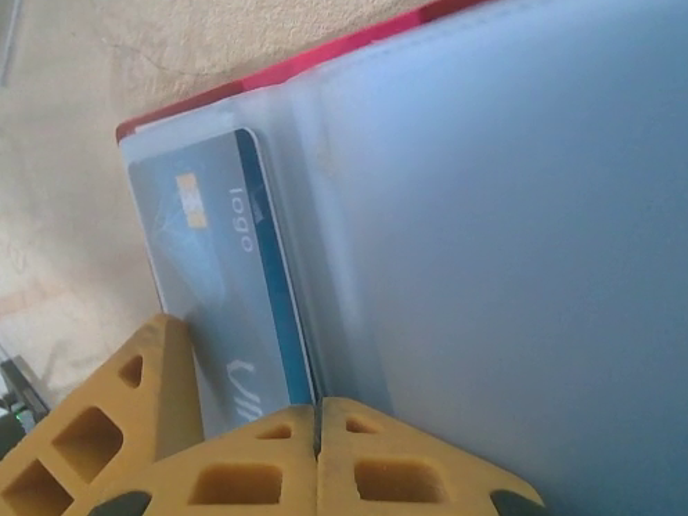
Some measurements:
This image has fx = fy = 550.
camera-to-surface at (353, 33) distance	0.076m
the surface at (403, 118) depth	0.072m
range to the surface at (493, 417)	0.079m
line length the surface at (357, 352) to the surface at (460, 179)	0.039m
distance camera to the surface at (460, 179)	0.069m
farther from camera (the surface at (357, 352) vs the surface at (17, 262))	the surface at (17, 262)
